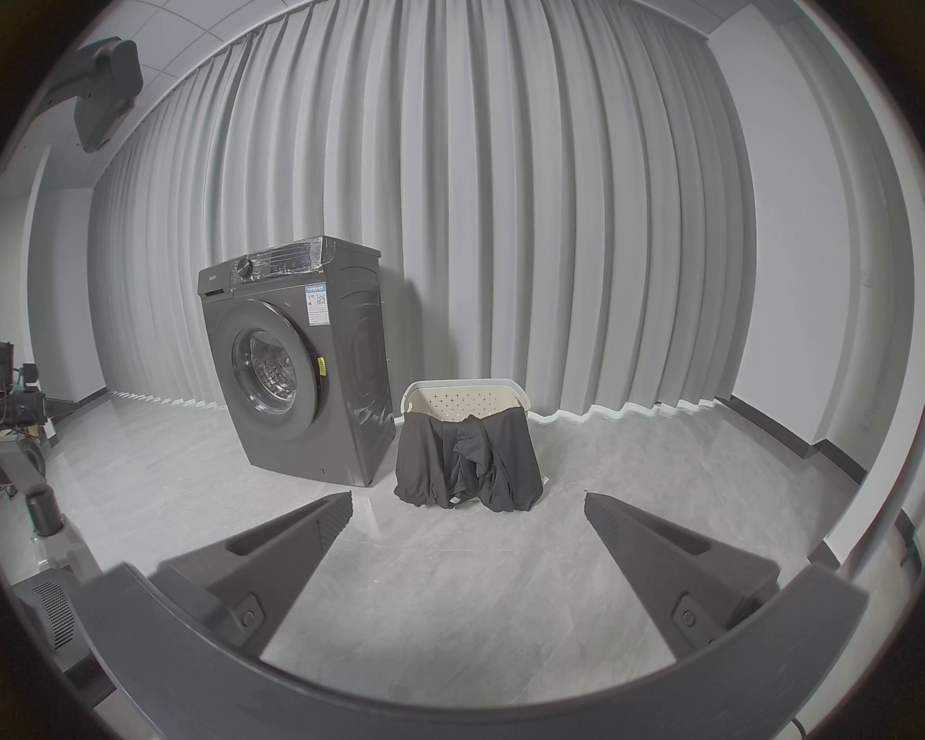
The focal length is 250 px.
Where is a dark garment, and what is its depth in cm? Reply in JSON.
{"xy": [448, 463], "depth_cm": 68.1}
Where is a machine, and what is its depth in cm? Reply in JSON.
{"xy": [294, 314], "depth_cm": 62.5}
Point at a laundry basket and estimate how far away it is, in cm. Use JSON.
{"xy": [444, 399], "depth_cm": 92.0}
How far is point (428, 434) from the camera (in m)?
0.66
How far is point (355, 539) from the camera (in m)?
0.64
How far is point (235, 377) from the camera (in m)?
0.70
